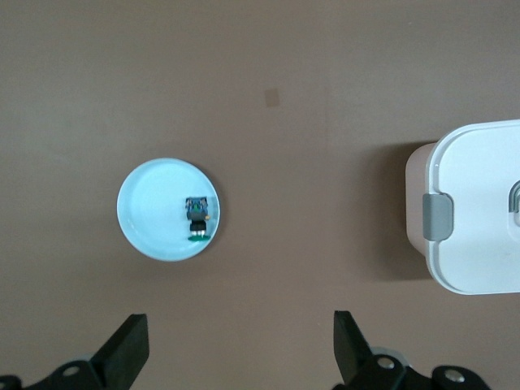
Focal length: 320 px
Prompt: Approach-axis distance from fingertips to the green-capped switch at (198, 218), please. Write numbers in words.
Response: thirty-nine centimetres

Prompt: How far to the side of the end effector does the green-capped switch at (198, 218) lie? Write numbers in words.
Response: ten centimetres left

